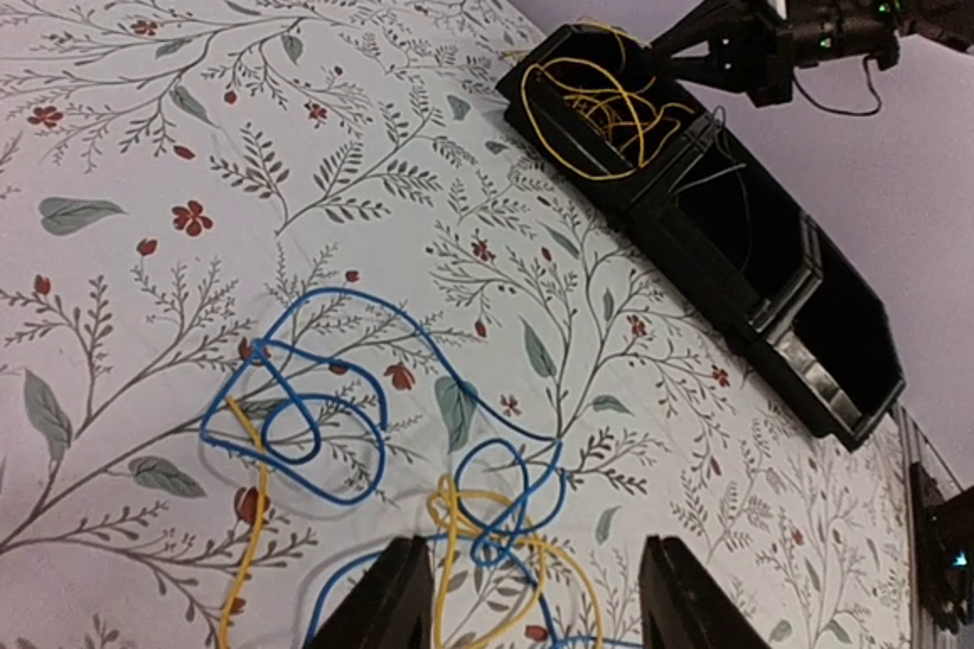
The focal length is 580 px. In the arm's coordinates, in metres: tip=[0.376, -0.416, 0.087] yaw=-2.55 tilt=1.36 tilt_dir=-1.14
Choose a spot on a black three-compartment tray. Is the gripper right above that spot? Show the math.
Black three-compartment tray: at (787, 304)
Where the gripper would land: (364, 630)
Error right in the image ≈ 0.223 m
Error up in the image ≈ 0.221 m
Image right, in the arm's axes = (cos(yaw), sin(yaw)) = (cos(-2.55), sin(-2.55)) = (-0.830, -0.558)
Image up, in the arm's axes = (-sin(yaw), cos(yaw)) = (0.558, -0.830)
Move = error right · image right + error up · image up = 0.223 · (-0.830, -0.558) + 0.221 · (0.558, -0.830) = (-0.062, -0.308) m
New position = tip + move = (0.376, -0.416) + (-0.062, -0.308) = (0.314, -0.724) m
Distance to move = √((-0.062)² + (-0.308)²) = 0.314 m
Lined up (within 0.02 m)? 0.314 ≥ 0.02, so no
